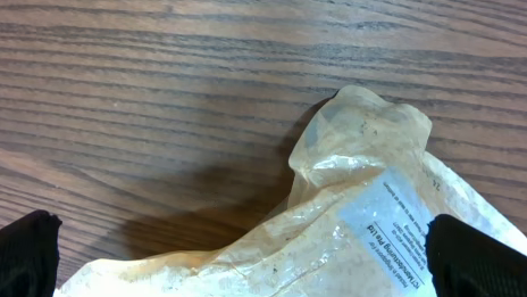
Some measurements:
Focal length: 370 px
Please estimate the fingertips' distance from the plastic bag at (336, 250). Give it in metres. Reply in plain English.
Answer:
It's 0.066 m.
